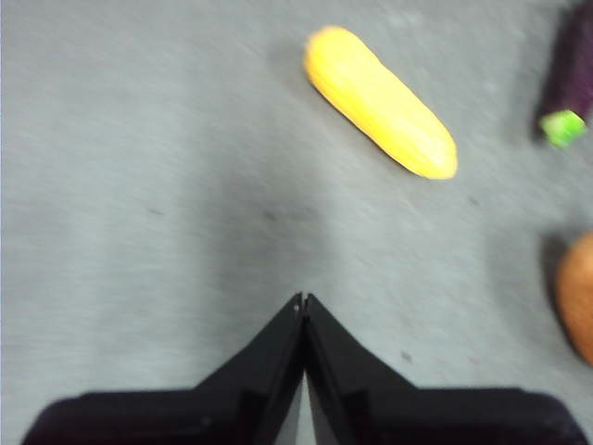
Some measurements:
Sideways bump of the potato with the gripper: trailing edge is right or left, camera view?
left
Plotting raw top-origin pixel (x, y) centers on a standard y-up chart, which point sits nearer the chart's top, the eggplant or the potato?
the potato
